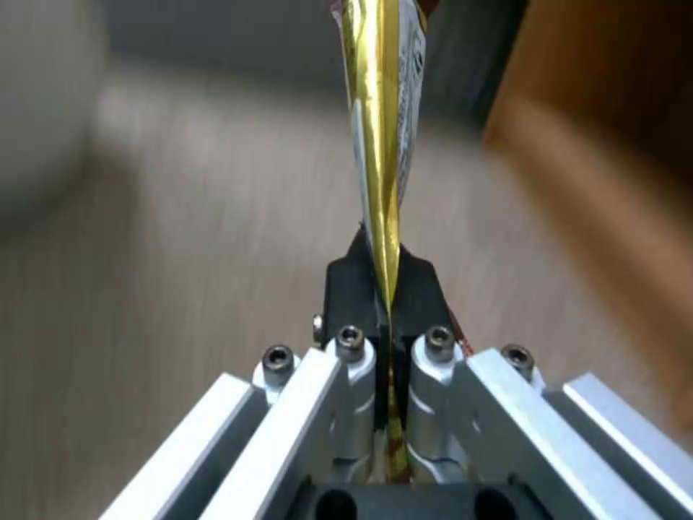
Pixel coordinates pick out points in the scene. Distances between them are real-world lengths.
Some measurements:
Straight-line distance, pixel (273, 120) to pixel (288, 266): 24.4 cm.
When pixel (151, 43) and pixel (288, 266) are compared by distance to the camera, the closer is pixel (288, 266).
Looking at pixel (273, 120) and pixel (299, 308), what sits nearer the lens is pixel (299, 308).
